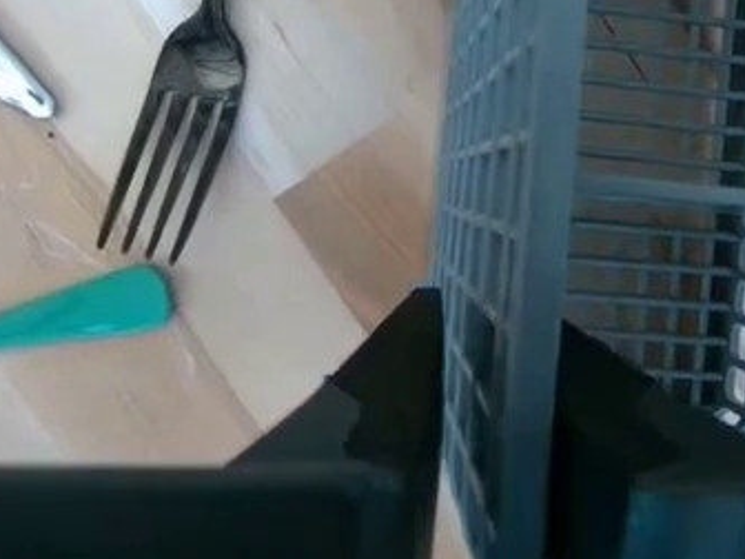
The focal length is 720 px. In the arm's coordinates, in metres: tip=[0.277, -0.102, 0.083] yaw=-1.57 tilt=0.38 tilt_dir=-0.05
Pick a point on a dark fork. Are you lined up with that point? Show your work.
Dark fork: pixel (178, 136)
Where the gripper would land: (436, 267)
Gap right in the picture ≈ -0.073 m
Gap up in the picture ≈ 0.037 m
Picture right, in the arm's axes = (cos(yaw), sin(yaw)) = (cos(-1.57), sin(-1.57)) = (0.001, -1.000)
Picture up, in the arm's axes = (-sin(yaw), cos(yaw)) = (1.000, 0.001)
Move = gap right * picture right + gap up * picture up = -0.073 * (0.001, -1.000) + 0.037 * (1.000, 0.001) = (0.037, 0.073) m
Goal = tip + move = (0.277, -0.102) + (0.037, 0.073) = (0.314, -0.029) m
Distance to move = sqrt(0.037^2 + 0.073^2) = 0.082 m
Lined up (within 0.02 m)? 0.082 >= 0.02, so no
